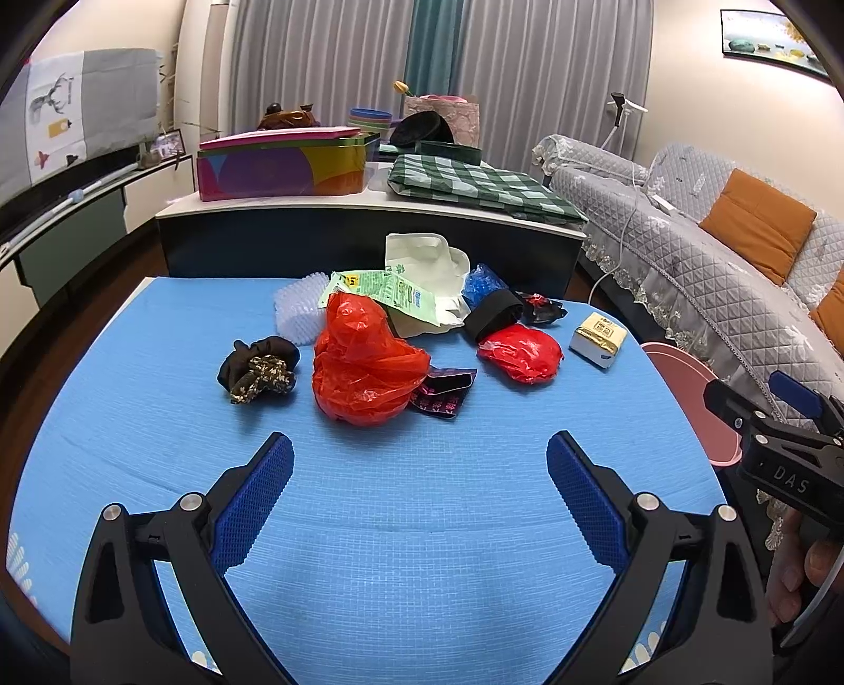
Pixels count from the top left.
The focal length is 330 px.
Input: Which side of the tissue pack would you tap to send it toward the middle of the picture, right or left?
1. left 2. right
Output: 2
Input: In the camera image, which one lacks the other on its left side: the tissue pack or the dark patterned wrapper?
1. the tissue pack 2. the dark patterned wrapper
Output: 2
